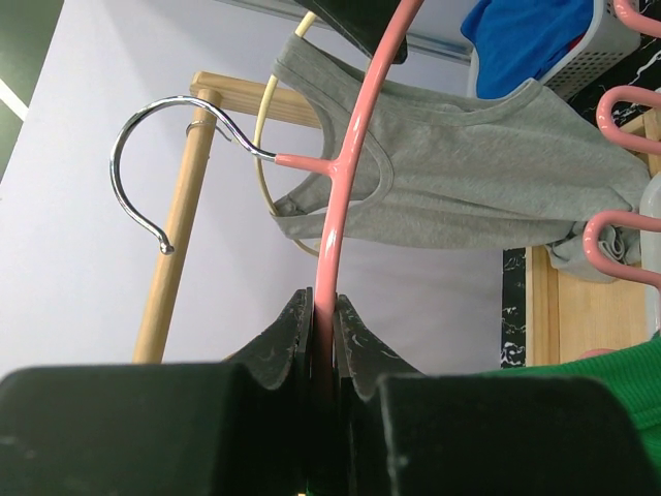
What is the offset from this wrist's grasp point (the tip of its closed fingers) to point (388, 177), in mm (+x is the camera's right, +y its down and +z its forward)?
(71, -110, 343)

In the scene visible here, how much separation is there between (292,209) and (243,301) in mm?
210

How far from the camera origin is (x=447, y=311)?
2.478 ft

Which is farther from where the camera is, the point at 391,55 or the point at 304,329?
the point at 391,55

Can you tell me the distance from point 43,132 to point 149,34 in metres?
0.278

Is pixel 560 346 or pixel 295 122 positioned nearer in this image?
pixel 295 122

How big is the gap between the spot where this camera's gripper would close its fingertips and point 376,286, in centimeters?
59.7

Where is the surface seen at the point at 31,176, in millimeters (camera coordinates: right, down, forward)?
(-516, -130, 684)

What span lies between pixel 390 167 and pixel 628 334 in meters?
0.359

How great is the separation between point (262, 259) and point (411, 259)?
27.8 cm

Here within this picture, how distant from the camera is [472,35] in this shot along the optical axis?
829 millimetres

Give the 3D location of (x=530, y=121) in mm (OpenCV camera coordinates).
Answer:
(219, -144, 441)

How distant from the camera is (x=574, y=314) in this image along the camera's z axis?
1.912 ft

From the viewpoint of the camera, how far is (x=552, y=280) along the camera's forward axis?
626mm

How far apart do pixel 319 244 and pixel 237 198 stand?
0.614ft

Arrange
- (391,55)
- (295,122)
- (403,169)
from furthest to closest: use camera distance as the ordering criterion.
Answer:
(295,122)
(403,169)
(391,55)

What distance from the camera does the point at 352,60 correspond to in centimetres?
84.8

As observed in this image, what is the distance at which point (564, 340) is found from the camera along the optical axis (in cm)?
59.4

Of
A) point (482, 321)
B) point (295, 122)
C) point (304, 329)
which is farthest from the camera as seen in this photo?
point (482, 321)

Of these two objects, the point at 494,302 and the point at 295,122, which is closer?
the point at 295,122

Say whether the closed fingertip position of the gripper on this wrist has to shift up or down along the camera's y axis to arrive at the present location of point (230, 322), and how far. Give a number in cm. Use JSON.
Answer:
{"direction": "down", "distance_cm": 10.0}

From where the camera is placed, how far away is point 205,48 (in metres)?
0.805

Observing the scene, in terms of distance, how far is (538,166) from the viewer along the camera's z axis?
0.454m

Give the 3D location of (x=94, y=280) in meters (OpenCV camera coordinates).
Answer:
(-0.393, 0.048, 0.661)

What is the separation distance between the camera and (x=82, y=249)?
0.669m

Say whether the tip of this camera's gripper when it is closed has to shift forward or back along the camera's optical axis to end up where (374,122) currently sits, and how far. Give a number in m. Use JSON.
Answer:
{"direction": "forward", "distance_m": 0.287}
